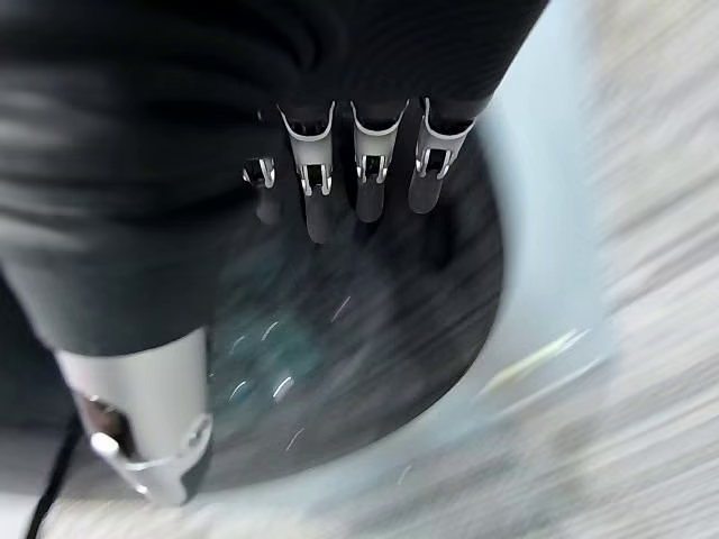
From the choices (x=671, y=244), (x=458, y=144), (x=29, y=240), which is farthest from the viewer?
(x=671, y=244)

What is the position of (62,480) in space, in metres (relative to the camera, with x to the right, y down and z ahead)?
(-0.194, 0.136, 0.244)

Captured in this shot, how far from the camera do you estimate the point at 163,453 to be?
2.77 inches

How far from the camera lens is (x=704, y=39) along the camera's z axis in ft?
0.494

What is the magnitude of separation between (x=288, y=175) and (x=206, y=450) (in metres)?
0.106

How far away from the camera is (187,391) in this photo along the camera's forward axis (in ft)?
0.217

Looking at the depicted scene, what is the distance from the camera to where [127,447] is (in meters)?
0.067

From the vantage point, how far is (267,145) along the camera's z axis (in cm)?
6.5

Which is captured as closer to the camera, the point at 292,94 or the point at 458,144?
the point at 292,94

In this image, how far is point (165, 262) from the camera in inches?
2.06

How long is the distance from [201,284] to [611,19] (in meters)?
0.167

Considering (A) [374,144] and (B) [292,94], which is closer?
(B) [292,94]

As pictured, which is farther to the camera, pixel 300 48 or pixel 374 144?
pixel 374 144

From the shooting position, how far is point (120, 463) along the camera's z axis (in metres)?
0.070

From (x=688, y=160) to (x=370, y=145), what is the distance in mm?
177

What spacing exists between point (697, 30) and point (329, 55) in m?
0.192

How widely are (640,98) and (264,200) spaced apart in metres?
0.165

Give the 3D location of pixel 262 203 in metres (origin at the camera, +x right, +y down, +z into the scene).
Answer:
(-0.033, -0.033, 0.145)

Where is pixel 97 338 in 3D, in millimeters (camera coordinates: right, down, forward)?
(-36, 8, 53)

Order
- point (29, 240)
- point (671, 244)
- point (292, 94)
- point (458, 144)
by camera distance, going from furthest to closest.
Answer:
point (671, 244), point (458, 144), point (292, 94), point (29, 240)

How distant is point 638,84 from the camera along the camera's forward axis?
0.479 feet

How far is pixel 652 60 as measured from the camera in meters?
0.143

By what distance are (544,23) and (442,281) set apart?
0.374 feet
